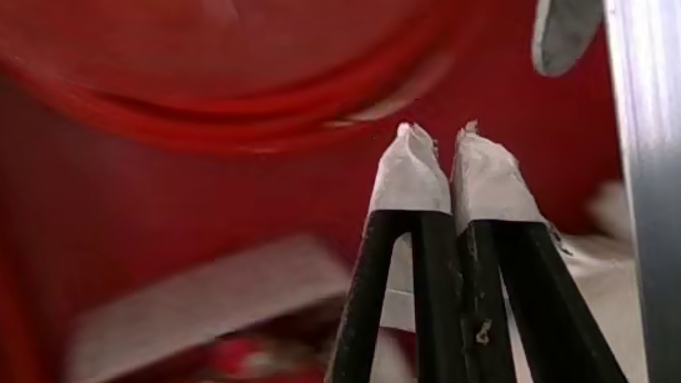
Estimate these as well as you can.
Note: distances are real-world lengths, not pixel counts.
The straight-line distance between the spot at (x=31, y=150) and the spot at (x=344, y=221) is 25 cm.
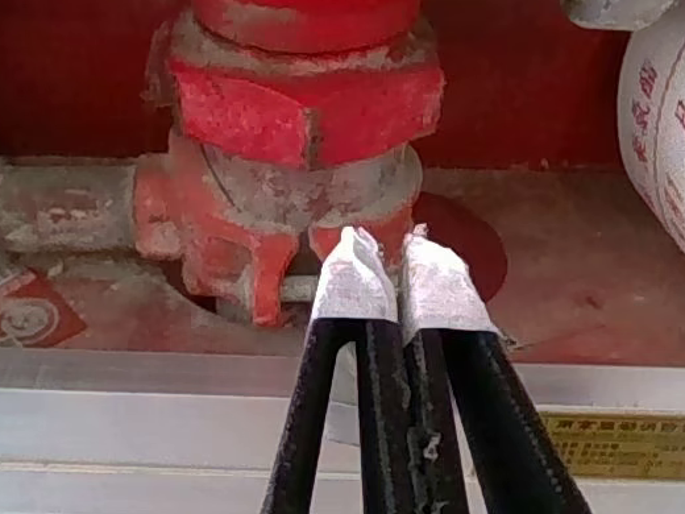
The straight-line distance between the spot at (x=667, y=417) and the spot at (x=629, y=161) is 11 cm.
